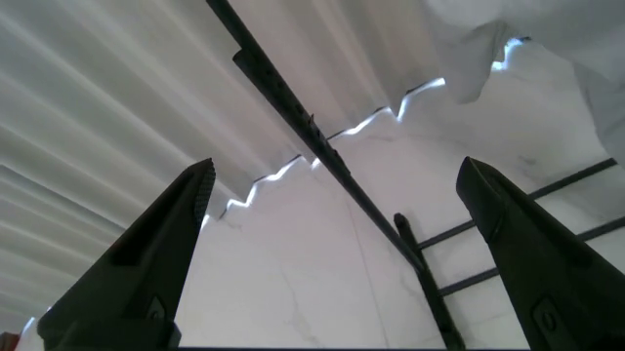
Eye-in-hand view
Where along the depth axis is point <536, 85>, counting from the camera in cm?
98.2 cm
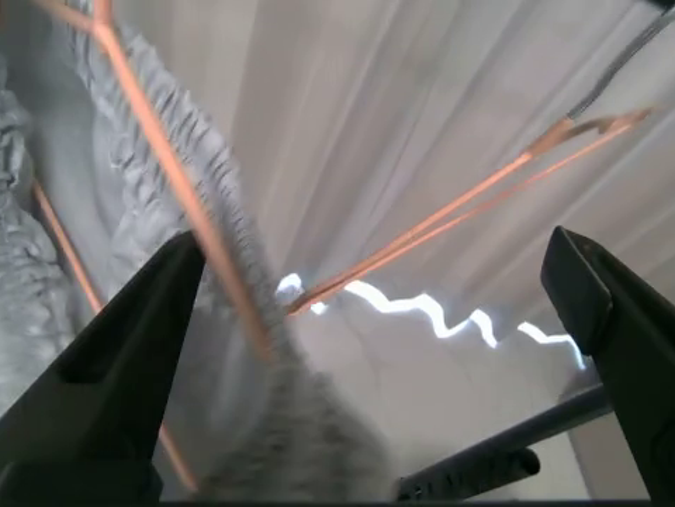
Where along the depth axis is point <352, 166>, counting from the camera in cm?
95.5 cm
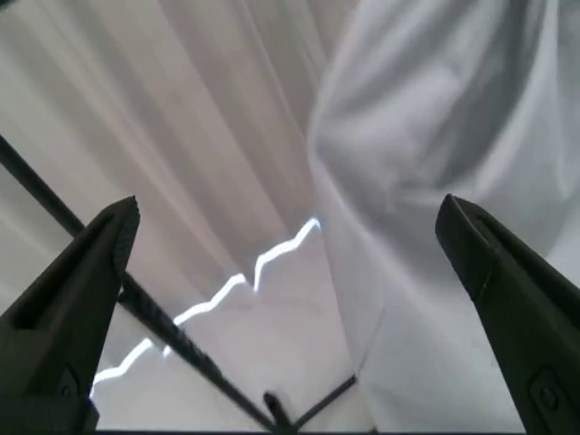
Where along the depth axis is point <231, 146>, counting from the camera in cm?
127.0 cm
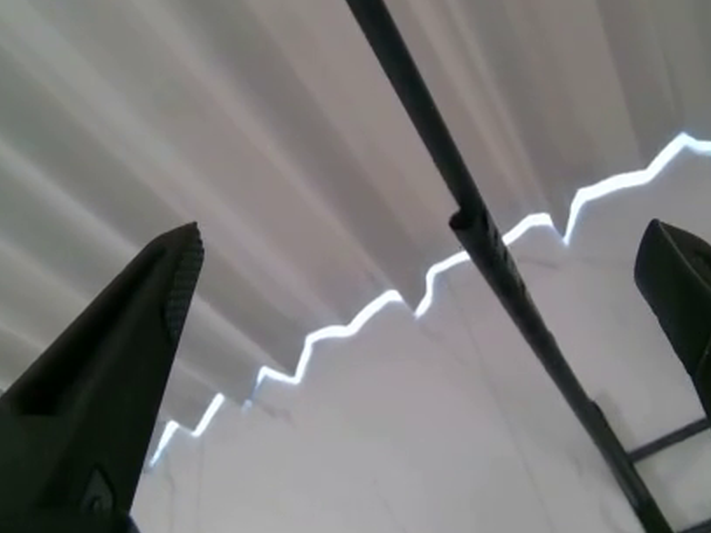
Where along the depth axis is point <416, 294>, counting from the camera in cm?
141.0 cm
